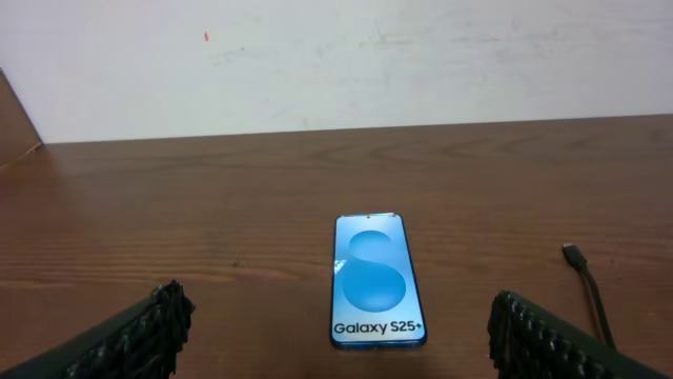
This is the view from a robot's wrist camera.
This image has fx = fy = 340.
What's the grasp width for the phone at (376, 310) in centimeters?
7.3
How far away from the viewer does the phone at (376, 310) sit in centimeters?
27.9
